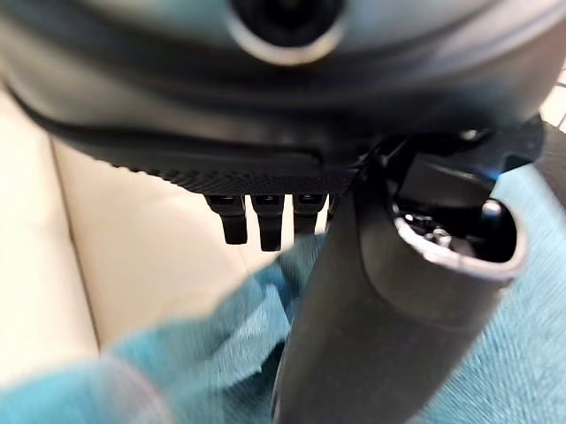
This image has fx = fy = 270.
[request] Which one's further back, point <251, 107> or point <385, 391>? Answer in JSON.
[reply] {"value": "point <385, 391>"}
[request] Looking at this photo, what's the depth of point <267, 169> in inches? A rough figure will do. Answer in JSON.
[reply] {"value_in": 3}
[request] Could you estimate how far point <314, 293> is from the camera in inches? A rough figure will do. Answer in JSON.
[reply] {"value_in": 3}
